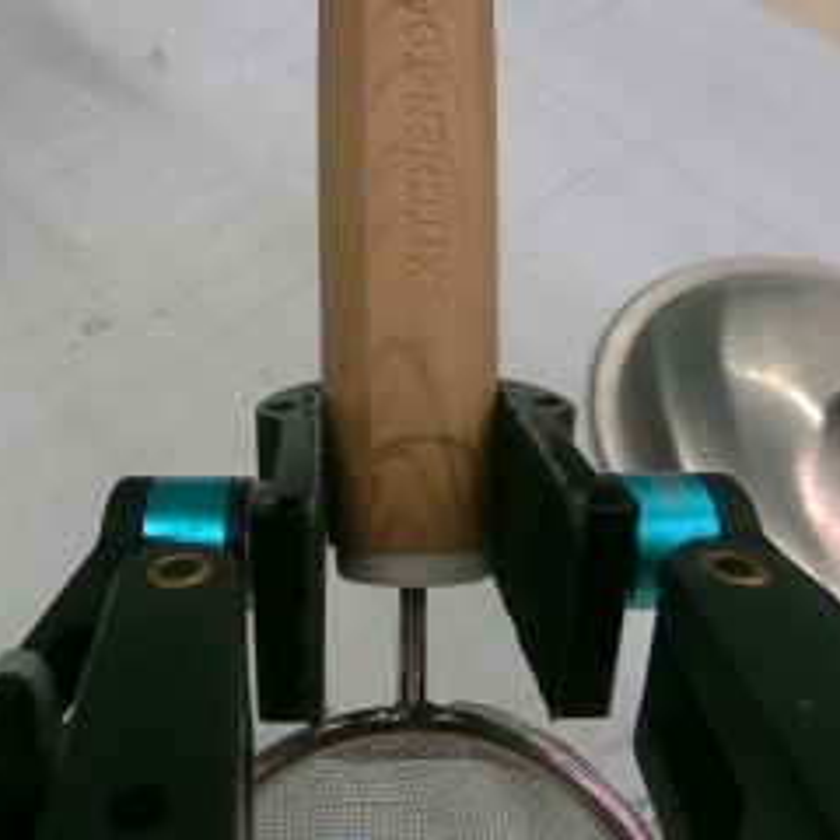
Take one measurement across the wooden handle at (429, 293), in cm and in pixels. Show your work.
Physical size ≈ 2.1 cm
Opposite edges: (323, 293), (495, 293)
Size in the image = 495 - 323 = 172 px
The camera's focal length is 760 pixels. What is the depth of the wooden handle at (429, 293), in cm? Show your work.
Depth = focal length · physical size / size in the image = 760 · 2.1 / 172 = 9.3 cm
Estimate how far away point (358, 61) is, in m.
0.090
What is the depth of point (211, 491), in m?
0.079
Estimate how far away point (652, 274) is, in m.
0.261
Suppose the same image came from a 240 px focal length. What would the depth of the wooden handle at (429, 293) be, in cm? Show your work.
Depth = focal length · physical size / size in the image = 240 · 2.1 / 172 = 2.9 cm
